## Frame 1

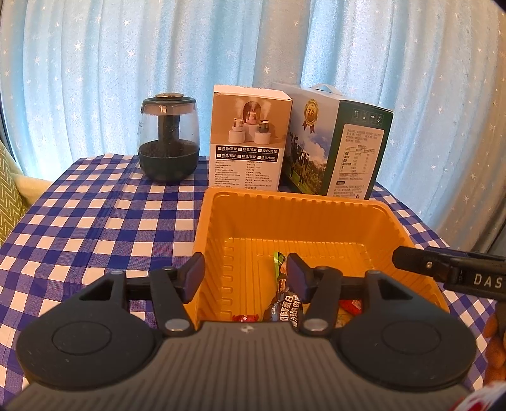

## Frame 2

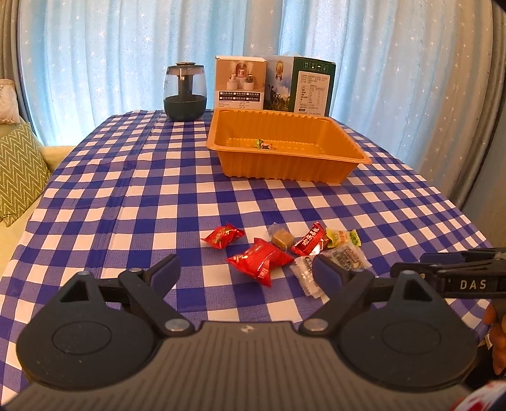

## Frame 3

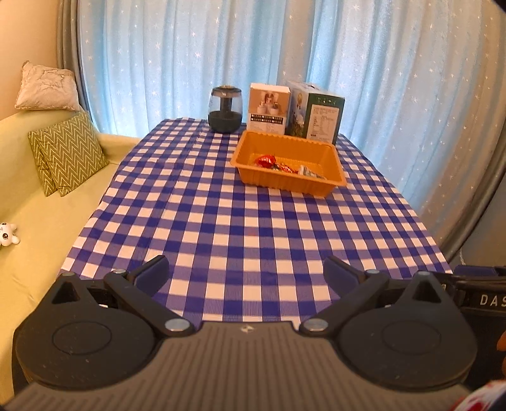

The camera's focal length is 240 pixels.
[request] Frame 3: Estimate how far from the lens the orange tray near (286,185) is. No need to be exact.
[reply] About 55cm.
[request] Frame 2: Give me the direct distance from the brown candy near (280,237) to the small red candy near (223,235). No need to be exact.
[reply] About 7cm.
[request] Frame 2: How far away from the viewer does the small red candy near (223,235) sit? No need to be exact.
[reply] About 25cm.
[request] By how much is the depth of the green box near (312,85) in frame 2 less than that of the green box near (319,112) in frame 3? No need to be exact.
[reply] 14cm.
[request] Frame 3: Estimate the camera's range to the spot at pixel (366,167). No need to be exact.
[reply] About 70cm.
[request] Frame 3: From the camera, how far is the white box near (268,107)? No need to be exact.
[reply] About 74cm.
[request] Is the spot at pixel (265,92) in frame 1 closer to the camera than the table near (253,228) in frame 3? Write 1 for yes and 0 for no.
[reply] 1
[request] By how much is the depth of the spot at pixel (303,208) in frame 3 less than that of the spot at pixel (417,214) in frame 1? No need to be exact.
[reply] 23cm.
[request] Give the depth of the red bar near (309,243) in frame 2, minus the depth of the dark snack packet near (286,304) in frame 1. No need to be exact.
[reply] 4cm.
